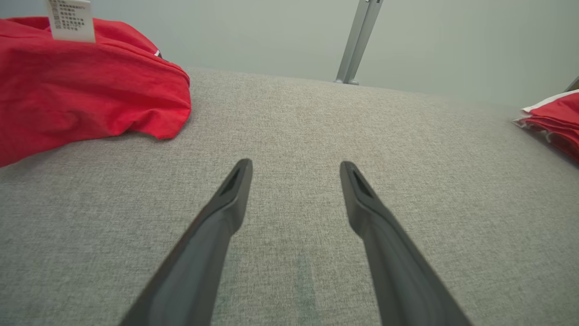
Question: How far does the camera sit from the white label located at column 70, row 20 (inches)?
Answer: 5.5 inches.

Question: Tell me the distance from the viewpoint to the spot at pixel column 118, row 160. Answer in inches.
Answer: 6.9 inches.

Question: Say which is nearer to the lens: the spot at pixel column 302, row 108 or the spot at pixel column 155, row 257.
Answer: The spot at pixel column 155, row 257.

Question: Which is closer to the camera if you compare the spot at pixel column 67, row 146 and the spot at pixel column 460, row 295?
Answer: The spot at pixel column 460, row 295.

Question: How far back from the lens is the spot at pixel column 529, row 153 (inches)?
Answer: 11.5 inches.

